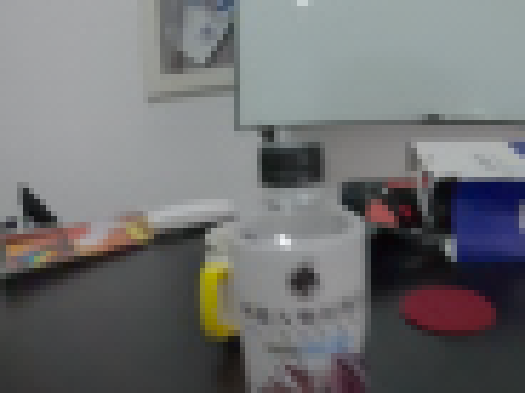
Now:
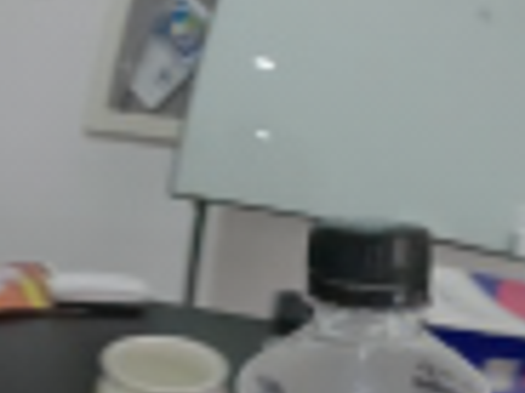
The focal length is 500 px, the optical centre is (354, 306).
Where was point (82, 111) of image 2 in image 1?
[140, 82]
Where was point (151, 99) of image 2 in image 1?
[201, 56]
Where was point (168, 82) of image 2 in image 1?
[212, 37]
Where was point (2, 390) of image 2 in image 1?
[127, 298]
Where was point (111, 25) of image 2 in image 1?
[145, 2]
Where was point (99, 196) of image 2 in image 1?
[175, 150]
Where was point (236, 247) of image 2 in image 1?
hidden
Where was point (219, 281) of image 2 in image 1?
hidden
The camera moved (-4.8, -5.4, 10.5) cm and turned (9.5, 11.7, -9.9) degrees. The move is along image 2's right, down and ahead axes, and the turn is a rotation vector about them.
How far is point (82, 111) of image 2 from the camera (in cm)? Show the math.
Match in image 1: (140, 82)
Lens distortion: too large to triangulate
Depth ~ 115.9 cm
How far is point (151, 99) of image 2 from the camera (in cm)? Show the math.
Match in image 1: (201, 56)
Lens distortion: too large to triangulate
Depth ~ 117.7 cm
